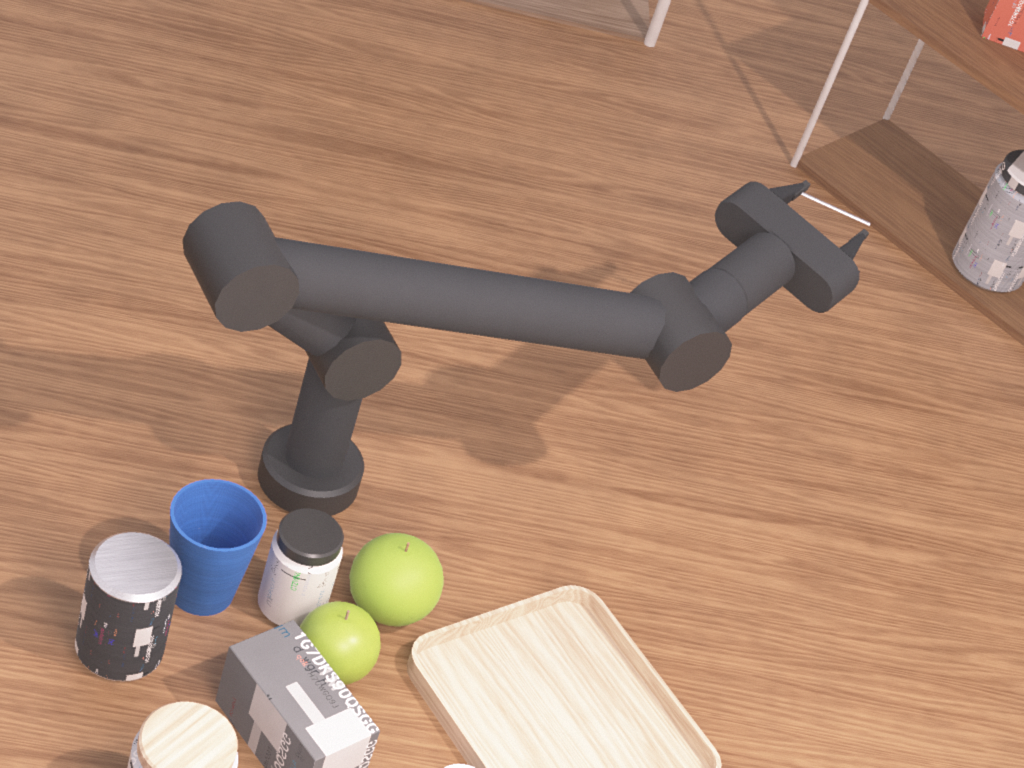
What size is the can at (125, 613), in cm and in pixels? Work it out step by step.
Real size ≈ 12.5 cm
Edge pixels: (113, 679), (142, 533)
Apparent size = √((142 − 113)² + (679 − 533)²) = 149 px
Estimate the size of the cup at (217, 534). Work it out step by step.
Real size ≈ 11.5 cm
Edge pixels: (215, 613), (219, 480)
Apparent size = √((219 − 215)² + (613 − 480)²) = 133 px
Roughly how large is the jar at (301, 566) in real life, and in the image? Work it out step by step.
Real size ≈ 10.0 cm
Edge pixels: (287, 621), (316, 510)
Apparent size = √((316 − 287)² + (621 − 510)²) = 115 px
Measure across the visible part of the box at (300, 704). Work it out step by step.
Real size ≈ 9.5 cm
Edge pixels: (248, 745), (337, 676)
Apparent size = √((337 − 248)² + (745 − 676)²) = 113 px
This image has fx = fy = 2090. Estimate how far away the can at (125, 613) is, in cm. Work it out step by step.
Depth = focal length × real size / apparent size = 2090 × 12.5 / 149 = 175.3 cm
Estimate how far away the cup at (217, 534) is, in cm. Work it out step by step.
Depth = focal length × real size / apparent size = 2090 × 11.5 / 133 = 180.7 cm
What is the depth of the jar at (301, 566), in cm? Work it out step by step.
Depth = focal length × real size / apparent size = 2090 × 10.0 / 115 = 181.7 cm
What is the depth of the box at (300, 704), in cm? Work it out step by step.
Depth = focal length × real size / apparent size = 2090 × 9.5 / 113 = 175.7 cm
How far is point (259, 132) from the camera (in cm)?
230.8
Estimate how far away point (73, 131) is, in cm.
222.7
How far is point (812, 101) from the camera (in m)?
2.642
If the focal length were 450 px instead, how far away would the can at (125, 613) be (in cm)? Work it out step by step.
Depth = focal length × real size / apparent size = 450 × 12.5 / 149 = 37.8 cm
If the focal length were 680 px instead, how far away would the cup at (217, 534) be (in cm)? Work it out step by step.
Depth = focal length × real size / apparent size = 680 × 11.5 / 133 = 58.8 cm
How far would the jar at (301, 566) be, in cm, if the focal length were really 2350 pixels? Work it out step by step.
Depth = focal length × real size / apparent size = 2350 × 10.0 / 115 = 204.3 cm
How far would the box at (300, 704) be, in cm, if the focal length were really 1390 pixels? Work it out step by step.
Depth = focal length × real size / apparent size = 1390 × 9.5 / 113 = 116.9 cm
